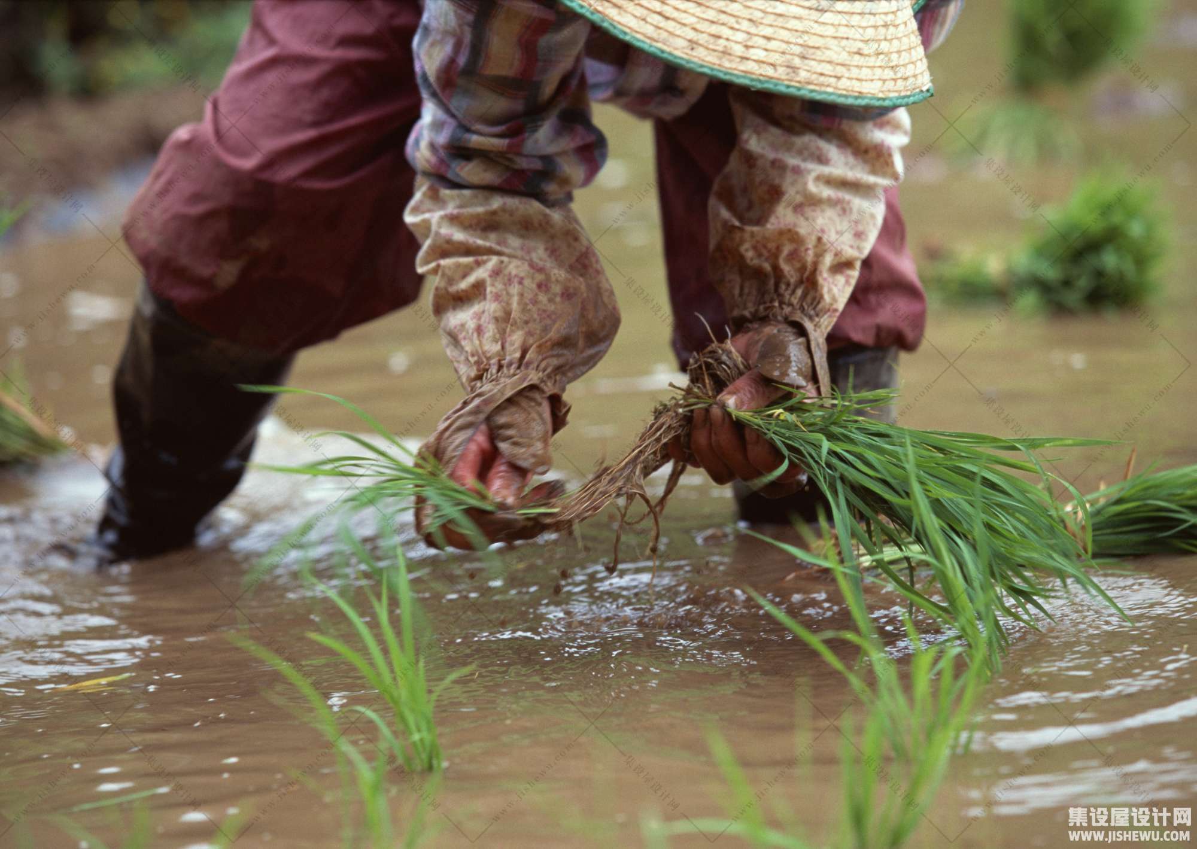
Find the distance between the floral patterned sleeve @ (x=798, y=208) and the camera. In centimetres, please. No need to be exact. 100
Is the black rubber boot @ (x=176, y=429) less than 100 centimeters out from the lens? (yes/no) no
How far is point (x=1083, y=717) from me, looking through this camera? In centimetres, please. No need to be exact. 84
Which one is deeper in the image, point (x=750, y=146) or point (x=210, y=198)? point (x=210, y=198)
In this picture, how far from the camera is point (x=762, y=149)? In centimetres, please. No need to be exact. 102
The floral patterned sleeve @ (x=798, y=208) is how far from the black rubber boot @ (x=176, y=429)? In centimetres, please. No need to be exact. 51
